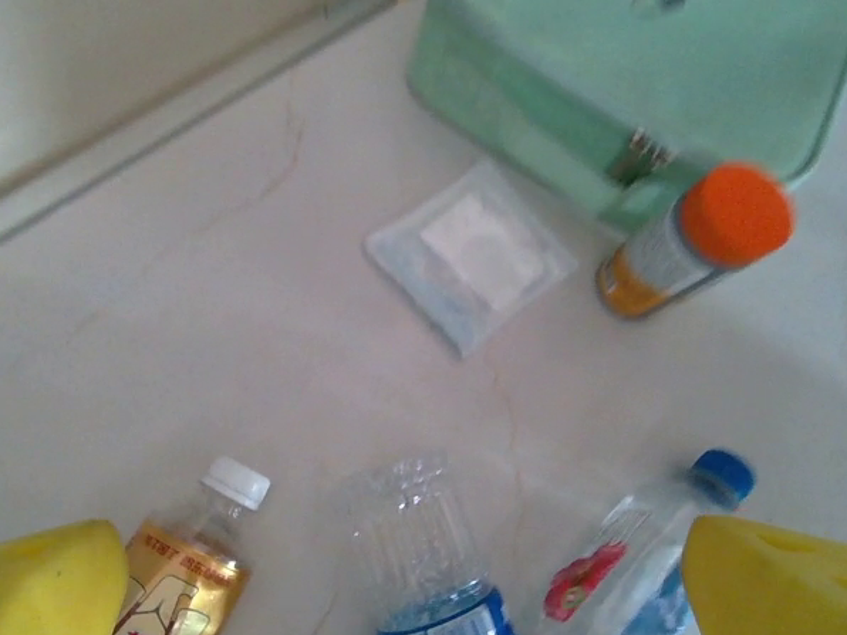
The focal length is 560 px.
If you edit the photo so the bottle @ 185,557 and the orange jar trade places, would the bottle @ 185,557 then be on the left or right of the orange jar?
right
Is the orange jar closer to the image's right edge than to its left edge?
yes
Which of the orange jar or the ribbed white cap @ 229,476 would a wiper moving upward from the image's bottom border reach sooner?
the ribbed white cap
To line up the gripper with the ribbed white cap @ 229,476, which way, left or right, should the gripper be moved in the camera's view?
left
If the camera were rotated 180 degrees about its viewing axis, would the ribbed white cap @ 229,476 appear to the left of the gripper?
no
If this picture were rotated 90 degrees counterclockwise, which of the orange jar or the bottle @ 185,557 would be further left?
the orange jar
